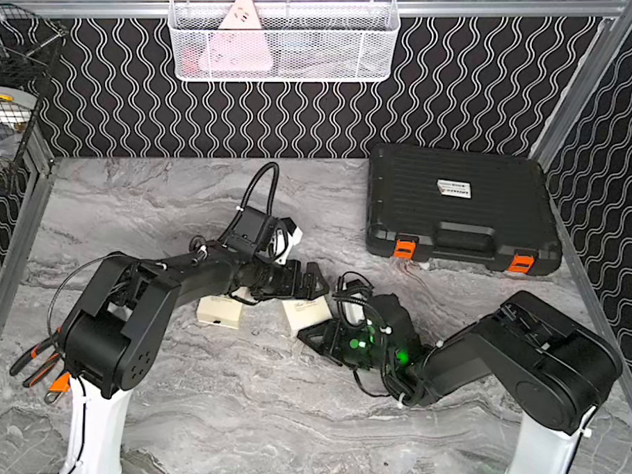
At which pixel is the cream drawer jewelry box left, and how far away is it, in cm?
(212, 309), 95.5 cm
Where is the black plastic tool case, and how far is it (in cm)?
(423, 204), 106.5 cm
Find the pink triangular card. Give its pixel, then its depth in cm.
(242, 45), 87.8 cm
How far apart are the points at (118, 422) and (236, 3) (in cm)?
68.9
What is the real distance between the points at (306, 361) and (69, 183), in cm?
67.7
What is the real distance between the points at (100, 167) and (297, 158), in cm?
47.0
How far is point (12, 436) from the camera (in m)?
0.84
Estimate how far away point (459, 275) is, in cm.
103.8
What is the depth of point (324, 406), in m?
0.87
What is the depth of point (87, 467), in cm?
61.5
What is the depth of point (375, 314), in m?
0.74
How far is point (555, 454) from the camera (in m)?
0.56
